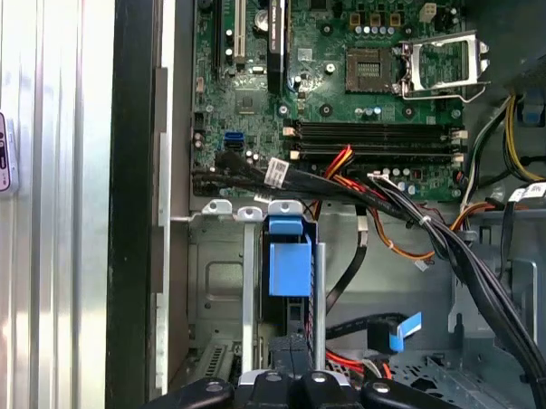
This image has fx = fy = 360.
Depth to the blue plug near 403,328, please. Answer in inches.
6.4

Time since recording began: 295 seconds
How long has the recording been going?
295 seconds

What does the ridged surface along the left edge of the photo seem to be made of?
Shiny metal

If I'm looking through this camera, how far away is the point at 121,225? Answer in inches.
6.4

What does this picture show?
It shows a gripper reaching into an open computer case with a green circuit board and many cables.

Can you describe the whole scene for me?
The inside of an open metal computer case is seen from above, with a green circuit board at the top and bundles of black, red, orange and yellow cables running across it. A black gripper with blue parts reaches in from the bottom edge. To the left are a dark strip and a shiny, ridged metal surface.

